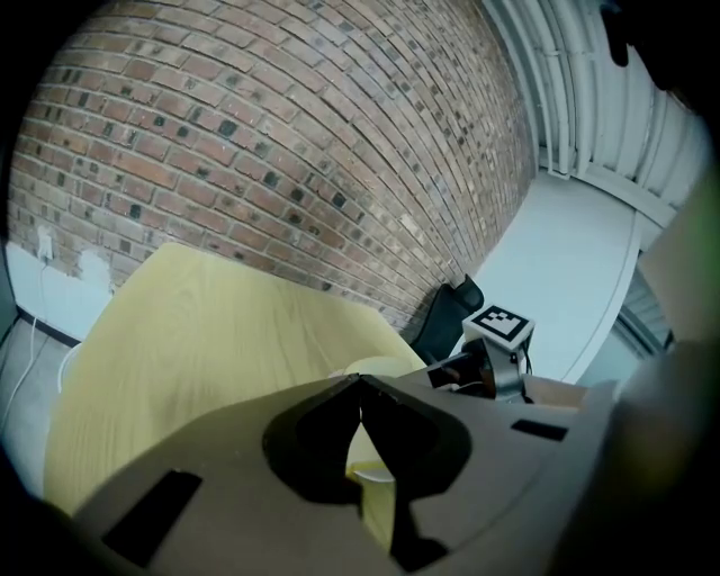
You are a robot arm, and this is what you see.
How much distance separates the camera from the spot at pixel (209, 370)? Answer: 5.0 inches.
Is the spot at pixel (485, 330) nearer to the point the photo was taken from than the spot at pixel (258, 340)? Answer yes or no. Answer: Yes.
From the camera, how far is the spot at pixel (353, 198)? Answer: 21.2 inches.
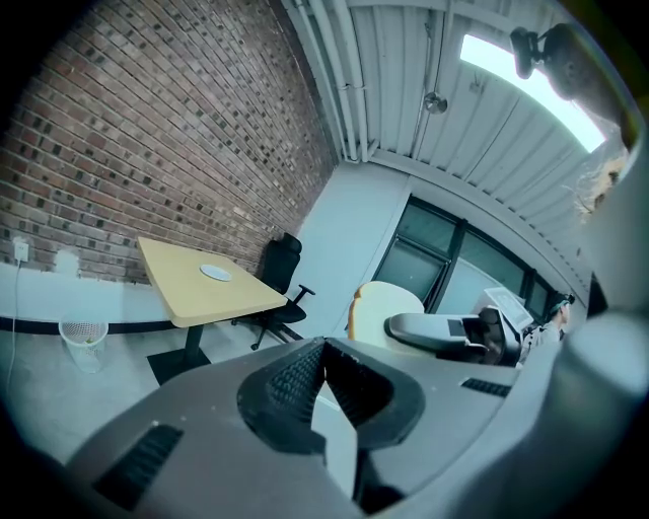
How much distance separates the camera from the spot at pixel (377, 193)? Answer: 78.4 inches.
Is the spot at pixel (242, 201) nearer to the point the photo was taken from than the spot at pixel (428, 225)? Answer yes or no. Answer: Yes.
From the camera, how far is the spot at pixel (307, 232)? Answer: 83.3 inches.
